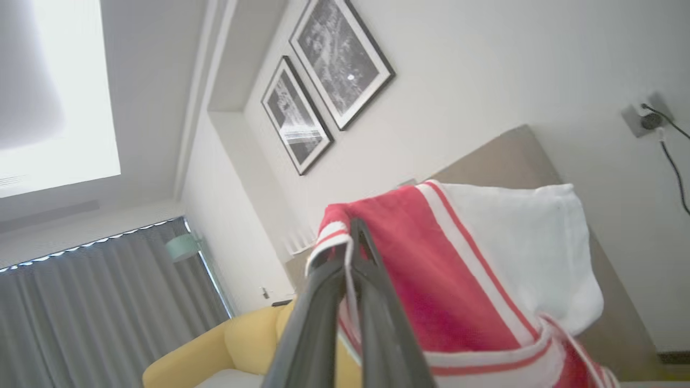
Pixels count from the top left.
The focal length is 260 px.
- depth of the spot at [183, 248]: 2667 millimetres
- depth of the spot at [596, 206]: 740 millimetres
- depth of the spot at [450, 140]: 1020 millimetres
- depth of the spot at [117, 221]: 2824 millimetres
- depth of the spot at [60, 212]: 2418 millimetres
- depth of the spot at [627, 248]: 691 millimetres
